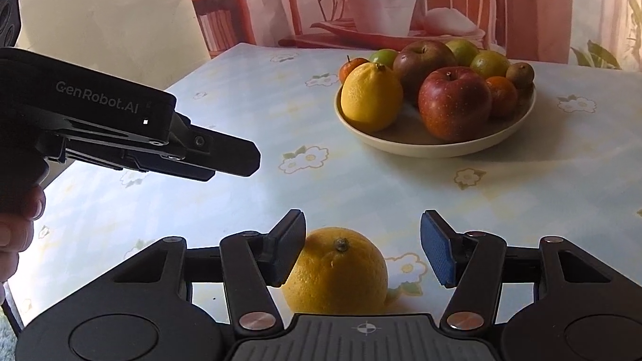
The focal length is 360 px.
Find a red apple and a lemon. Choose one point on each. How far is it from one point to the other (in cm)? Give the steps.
Red apple: pixel (453, 97), depth ≈ 26.0 cm
Lemon: pixel (372, 91), depth ≈ 29.3 cm
Difference across the image ≈ 6.1 cm
Depth difference = 29.3 - 26.0 = 3.3 cm
Straight-line distance = √(difference across the image² + depth difference²) = √(6.1² + 3.3²) = 6.9 cm
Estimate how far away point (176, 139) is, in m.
0.135
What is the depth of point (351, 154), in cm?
31.2
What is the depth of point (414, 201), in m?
0.255
